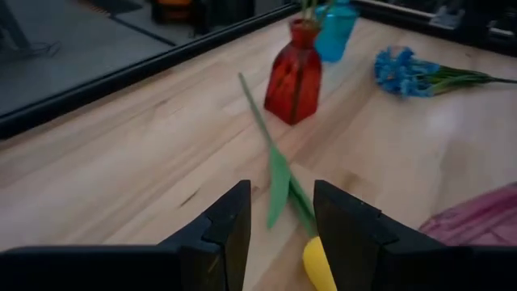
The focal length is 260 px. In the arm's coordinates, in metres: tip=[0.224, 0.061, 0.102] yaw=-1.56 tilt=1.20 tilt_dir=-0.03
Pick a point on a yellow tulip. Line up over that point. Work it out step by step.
Yellow tulip: pixel (317, 263)
Spot straight below the gripper: below the image
Gap right in the image: about 0.040 m
Gap up in the image: about 0.013 m
Image right, in the arm's axes = (cos(yaw), sin(yaw)) = (cos(-1.56), sin(-1.56)) = (0.011, -1.000)
Image up, in the arm's axes = (-sin(yaw), cos(yaw)) = (1.000, 0.011)
Move = gap right * image right + gap up * image up = 0.040 * (0.011, -1.000) + 0.013 * (1.000, 0.011) = (0.013, -0.040) m
Target = tip + move = (0.224, 0.061) + (0.013, -0.040) = (0.237, 0.021) m
Distance to move = sqrt(0.013^2 + (-0.040)^2) = 0.042 m
Lined up already (within 0.02 m)? 0.042 >= 0.02, so no
